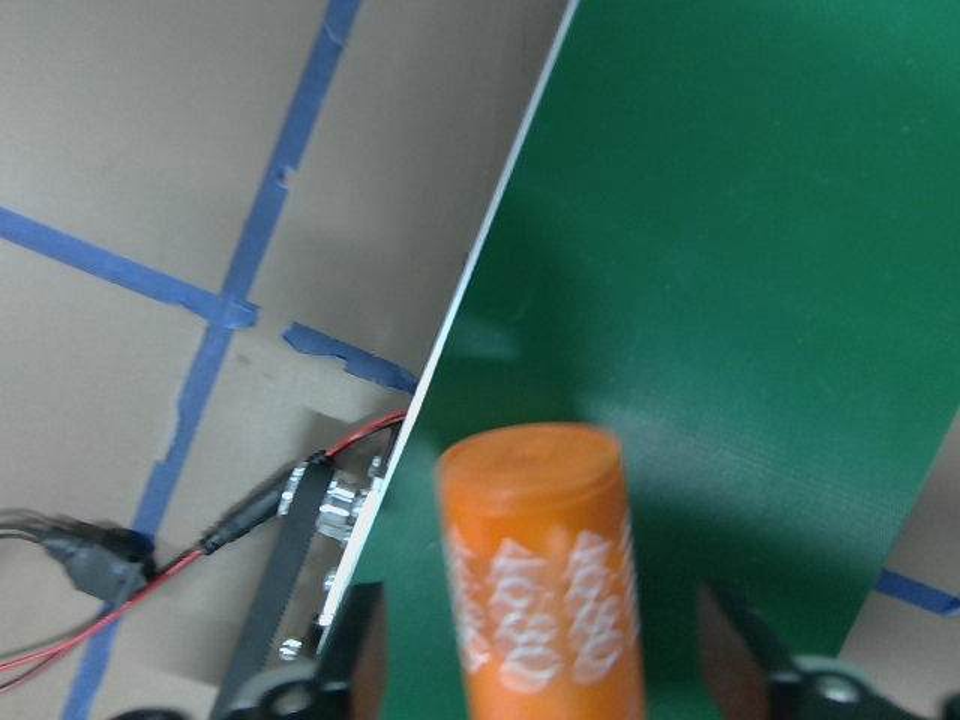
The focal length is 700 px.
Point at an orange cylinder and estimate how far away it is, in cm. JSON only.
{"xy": [542, 570], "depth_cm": 16.0}
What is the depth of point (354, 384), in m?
0.28
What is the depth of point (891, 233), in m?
0.21
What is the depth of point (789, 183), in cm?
20.4
